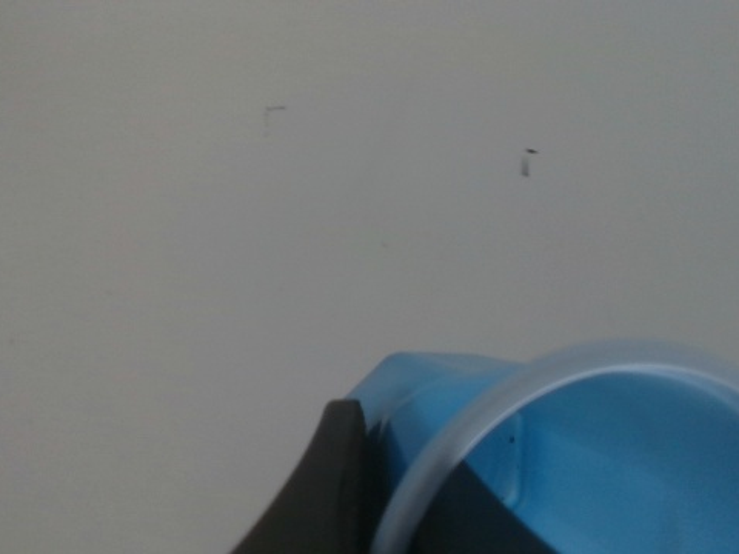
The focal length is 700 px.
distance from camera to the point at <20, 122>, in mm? About 275 mm.
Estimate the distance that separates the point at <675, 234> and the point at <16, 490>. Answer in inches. About 11.6 in.
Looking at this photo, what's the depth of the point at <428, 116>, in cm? About 30.7 cm.
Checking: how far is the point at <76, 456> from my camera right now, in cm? About 26.4 cm.
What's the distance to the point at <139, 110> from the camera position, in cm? About 28.4 cm.
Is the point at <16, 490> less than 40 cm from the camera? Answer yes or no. Yes.
